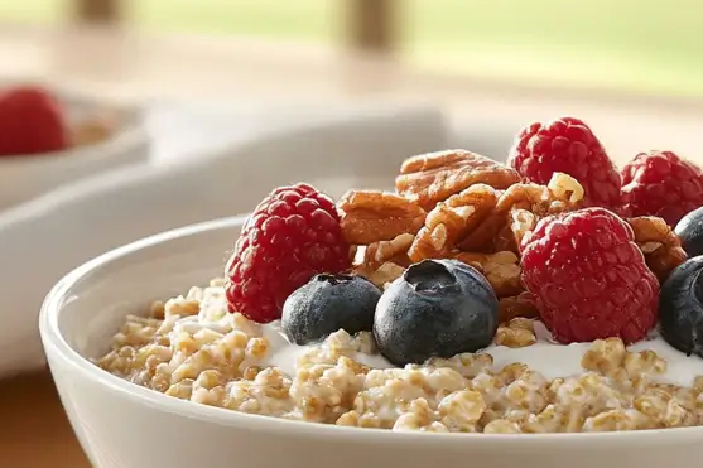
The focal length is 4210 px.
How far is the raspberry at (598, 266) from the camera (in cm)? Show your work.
Opposite edges: (522, 282), (659, 282)
Real size ≈ 2.1 cm
Size in pixels = 659 - 522 = 137 px
Depth = focal length * real size / size in pixels = 4210 * 2.1 / 137 = 64.5 cm
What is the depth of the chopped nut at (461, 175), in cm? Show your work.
Opposite edges: (399, 194), (506, 164)
Real size ≈ 1.9 cm
Size in pixels = sqrt((506 - 399)^2 + (194 - 164)^2) = 111 px
Depth = focal length * real size / size in pixels = 4210 * 1.9 / 111 = 72.1 cm
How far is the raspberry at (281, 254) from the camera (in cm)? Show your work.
Opposite edges: (225, 294), (339, 212)
Real size ≈ 2.3 cm
Size in pixels = sqrt((339 - 225)^2 + (294 - 212)^2) = 140 px
Depth = focal length * real size / size in pixels = 4210 * 2.3 / 140 = 69.2 cm
